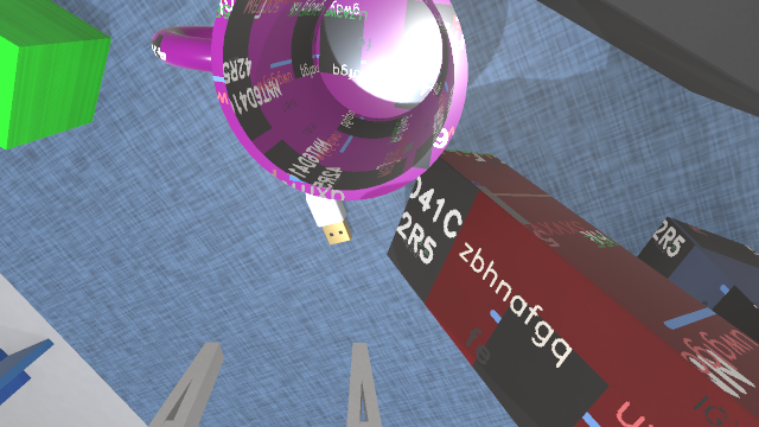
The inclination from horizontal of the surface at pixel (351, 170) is 88°.
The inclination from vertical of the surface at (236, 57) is 1°.
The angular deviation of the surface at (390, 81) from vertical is 90°.
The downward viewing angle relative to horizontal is 62°.
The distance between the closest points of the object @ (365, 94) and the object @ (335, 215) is 32 mm.
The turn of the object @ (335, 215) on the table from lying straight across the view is 71°.
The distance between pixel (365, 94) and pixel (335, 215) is 61 mm.
